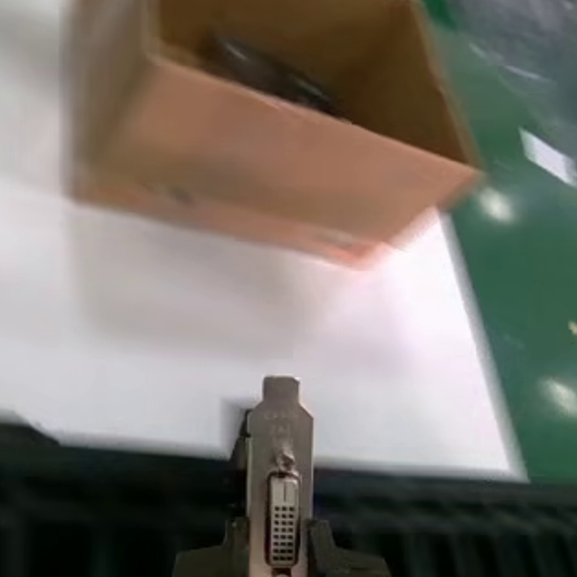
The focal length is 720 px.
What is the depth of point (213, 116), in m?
0.512
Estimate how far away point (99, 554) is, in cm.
33.0
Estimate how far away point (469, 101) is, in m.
2.739
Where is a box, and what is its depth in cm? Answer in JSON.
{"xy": [180, 143], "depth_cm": 53.4}
